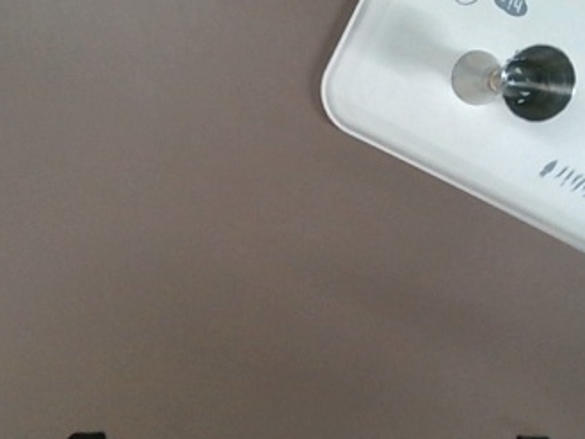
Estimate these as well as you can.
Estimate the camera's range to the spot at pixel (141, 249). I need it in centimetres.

Its depth is about 53.2 cm.

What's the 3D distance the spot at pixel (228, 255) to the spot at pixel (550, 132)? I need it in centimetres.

Somewhere around 27.0 cm.

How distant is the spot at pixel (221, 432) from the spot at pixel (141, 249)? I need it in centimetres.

Roughly 16.7 cm in a straight line.

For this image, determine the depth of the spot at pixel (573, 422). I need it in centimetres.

59.3 cm or so.

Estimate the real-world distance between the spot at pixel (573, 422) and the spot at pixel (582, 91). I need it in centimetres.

They're about 29.1 cm apart.

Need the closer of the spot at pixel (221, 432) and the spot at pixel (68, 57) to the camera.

the spot at pixel (68, 57)

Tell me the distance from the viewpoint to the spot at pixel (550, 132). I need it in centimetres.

Depth: 52.9 cm.

